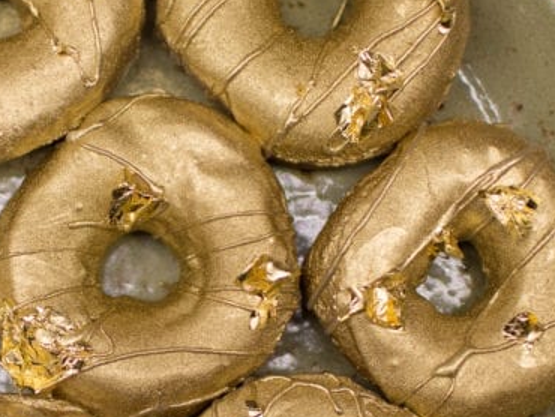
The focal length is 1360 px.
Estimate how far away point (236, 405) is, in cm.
36.1
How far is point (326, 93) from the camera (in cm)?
35.7
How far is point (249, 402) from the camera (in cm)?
36.0
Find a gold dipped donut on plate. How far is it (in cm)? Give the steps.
Position in the image: (167, 207)
Opposite edges: (60, 395), (231, 120)
Span in the image = √((231 − 60)² + (395 − 120)²) = 324 px
Actual span ≈ 8.5 cm
Distance from the camera = focal length × actual span ÷ span in the image = 1360 × 8.5 ÷ 324 = 35.7 cm
